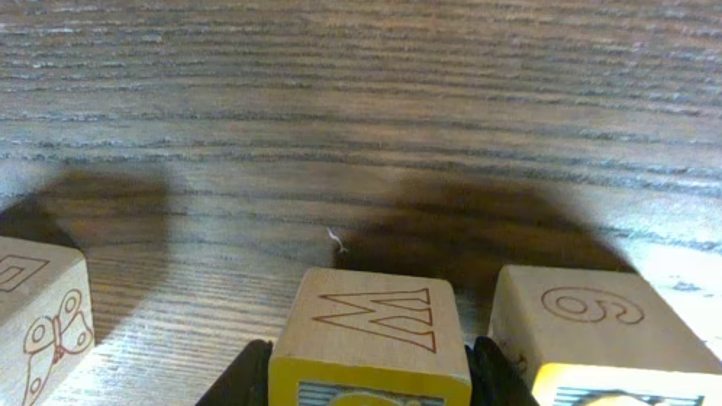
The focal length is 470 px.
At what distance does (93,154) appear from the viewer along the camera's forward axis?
3.82 inches

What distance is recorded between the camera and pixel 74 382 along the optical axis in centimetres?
12.3

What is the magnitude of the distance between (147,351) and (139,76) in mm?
69

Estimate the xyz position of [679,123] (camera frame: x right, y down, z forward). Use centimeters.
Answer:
(5.8, -1.5, 8.8)

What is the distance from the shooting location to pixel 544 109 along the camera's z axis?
0.289 ft

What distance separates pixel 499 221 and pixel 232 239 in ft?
0.187

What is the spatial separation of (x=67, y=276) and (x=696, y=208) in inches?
5.17

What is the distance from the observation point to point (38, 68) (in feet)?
0.297

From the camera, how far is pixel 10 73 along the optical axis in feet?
0.300

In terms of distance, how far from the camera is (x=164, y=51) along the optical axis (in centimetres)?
8.8

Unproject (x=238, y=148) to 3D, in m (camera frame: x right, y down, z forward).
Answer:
(-0.025, -0.011, 0.095)

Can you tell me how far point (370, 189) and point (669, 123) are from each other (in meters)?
0.057

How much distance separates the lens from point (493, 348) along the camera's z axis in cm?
8.7

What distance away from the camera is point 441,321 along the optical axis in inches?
3.29

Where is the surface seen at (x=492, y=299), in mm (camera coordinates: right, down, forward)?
(29, 21, 105)

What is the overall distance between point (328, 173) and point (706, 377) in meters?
0.072

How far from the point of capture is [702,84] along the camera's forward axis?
0.085 meters

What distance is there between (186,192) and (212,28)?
0.113 ft
